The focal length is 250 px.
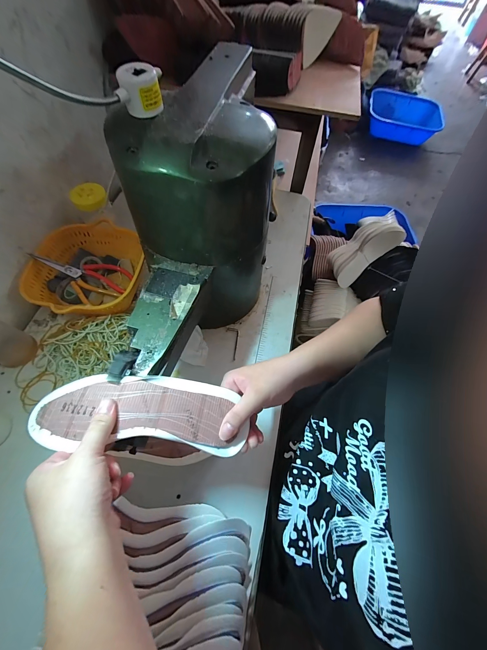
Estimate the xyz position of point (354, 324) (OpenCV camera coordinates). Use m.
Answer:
(0.162, 0.000, 0.373)

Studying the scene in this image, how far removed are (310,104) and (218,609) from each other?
2.942 feet

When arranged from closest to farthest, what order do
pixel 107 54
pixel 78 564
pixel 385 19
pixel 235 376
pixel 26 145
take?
pixel 78 564 → pixel 235 376 → pixel 26 145 → pixel 107 54 → pixel 385 19

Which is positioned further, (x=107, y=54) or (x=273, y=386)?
(x=107, y=54)

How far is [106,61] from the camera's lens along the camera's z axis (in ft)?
1.823

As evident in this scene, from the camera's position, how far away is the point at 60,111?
485mm

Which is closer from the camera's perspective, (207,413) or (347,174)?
(207,413)

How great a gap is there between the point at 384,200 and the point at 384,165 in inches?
12.82

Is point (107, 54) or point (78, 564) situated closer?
point (78, 564)

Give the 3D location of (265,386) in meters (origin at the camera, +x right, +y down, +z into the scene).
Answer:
(0.025, 0.072, 0.296)

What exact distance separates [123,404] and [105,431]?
32 mm

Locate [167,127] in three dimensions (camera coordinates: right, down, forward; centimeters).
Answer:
(-7.9, -20.6, 26.5)

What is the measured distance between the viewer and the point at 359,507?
0.216 m

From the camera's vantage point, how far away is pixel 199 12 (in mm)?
483

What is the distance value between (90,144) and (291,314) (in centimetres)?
57.6

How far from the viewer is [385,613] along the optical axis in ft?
0.535

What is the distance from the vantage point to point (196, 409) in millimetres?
284

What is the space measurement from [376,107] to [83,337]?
2554mm

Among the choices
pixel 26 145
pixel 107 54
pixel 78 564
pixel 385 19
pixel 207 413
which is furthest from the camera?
pixel 385 19

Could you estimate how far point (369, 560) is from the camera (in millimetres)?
182

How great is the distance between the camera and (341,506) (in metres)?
0.233

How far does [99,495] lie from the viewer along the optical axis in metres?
0.197

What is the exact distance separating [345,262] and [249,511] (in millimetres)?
816
